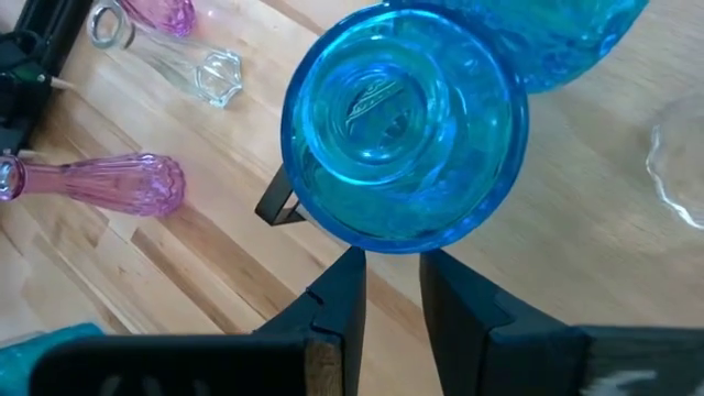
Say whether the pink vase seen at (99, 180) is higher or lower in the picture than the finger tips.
higher

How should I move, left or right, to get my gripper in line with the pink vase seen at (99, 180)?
left

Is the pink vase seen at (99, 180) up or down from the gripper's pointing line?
down

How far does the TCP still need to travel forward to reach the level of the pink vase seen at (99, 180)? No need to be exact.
21 cm

